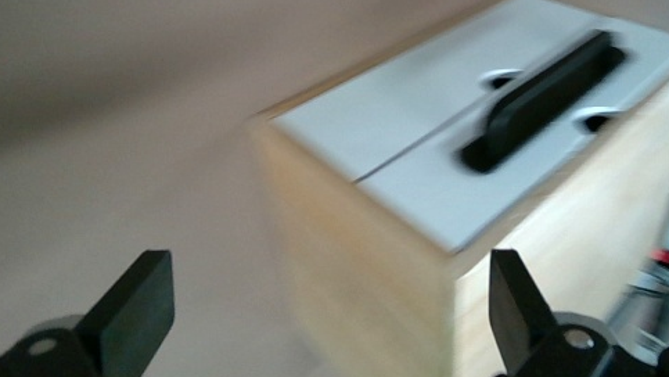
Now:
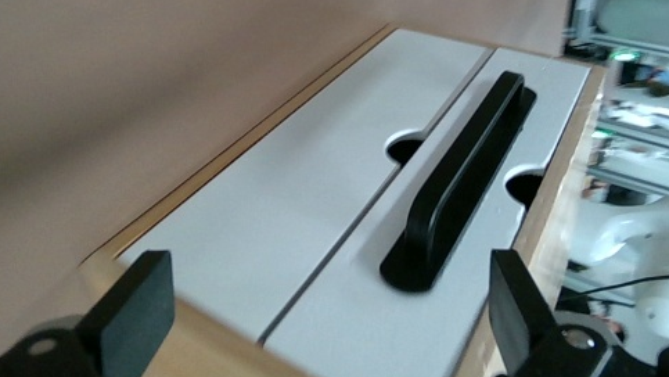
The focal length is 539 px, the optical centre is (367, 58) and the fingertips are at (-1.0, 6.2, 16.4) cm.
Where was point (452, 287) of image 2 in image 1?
[507, 175]
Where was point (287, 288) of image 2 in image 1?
[383, 155]
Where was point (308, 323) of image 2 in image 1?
[393, 177]
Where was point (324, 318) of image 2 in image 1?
[405, 176]
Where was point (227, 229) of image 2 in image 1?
[349, 114]
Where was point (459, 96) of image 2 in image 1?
[556, 48]
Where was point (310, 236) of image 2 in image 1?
[409, 127]
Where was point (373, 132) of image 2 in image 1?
[477, 67]
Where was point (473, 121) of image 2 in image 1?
[554, 61]
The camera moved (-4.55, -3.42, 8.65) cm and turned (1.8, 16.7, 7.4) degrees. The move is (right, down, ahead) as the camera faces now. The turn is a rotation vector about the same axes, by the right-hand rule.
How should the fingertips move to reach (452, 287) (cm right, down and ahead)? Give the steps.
In image 1: (507, 175)
Lens distortion: small
Corrected for the turn = (507, 175) rotated by (-1.8, -16.7, -7.4) degrees = (362, 180)
Shift in y = 180 - 287 = -107 px
Pixels from centre = 180 - 58 = 122 px
Depth = (focal length * move down - pixels from centre * move ahead) / shift = (539 * (-3.42) - 122 * 8.65) / (-107) = (-1843.38 - 1055.3) / (-107) = -2898.68 / (-107) = 27.1 cm
Right of the camera = (x - centre x) * depth / focal length = (452 - 367) * 27.1 / 539 = 4.3 cm
Down from the camera = (y - centre y) * depth / focal length = (287 - 58) * 27.1 / 539 = 11.5 cm
Offset = (right, down, depth) - fingertips = (4.3, 11.5, 27.1) - (-1.0, 6.2, 16.4) = (5.3, 5.3, 10.7) cm
Would closing now pinch that exact spot? no
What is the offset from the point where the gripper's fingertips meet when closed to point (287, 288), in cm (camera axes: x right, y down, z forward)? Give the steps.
In image 1: (383, 155)
Lens distortion: small
Corrected for the turn = (383, 155) rotated by (-1.8, -16.7, -7.4) degrees = (237, 183)
Shift in y = 183 - 288 = -105 px
Pixels from centre = 183 - 58 = 125 px
Depth = (focal length * move down - pixels from centre * move ahead) / shift = (539 * (-3.42) - 125 * 8.65) / (-105) = (-1843.38 - 1081.25) / (-105) = -2924.63 / (-105) = 27.9 cm
Right of the camera ≈ -4.2 cm
Down from the camera ≈ 12.0 cm
Offset = (right, down, depth) - fingertips = (-4.2, 12.0, 27.9) - (-1.0, 6.2, 16.4) = (-3.2, 5.8, 11.5) cm
Would closing now pinch that exact spot? no
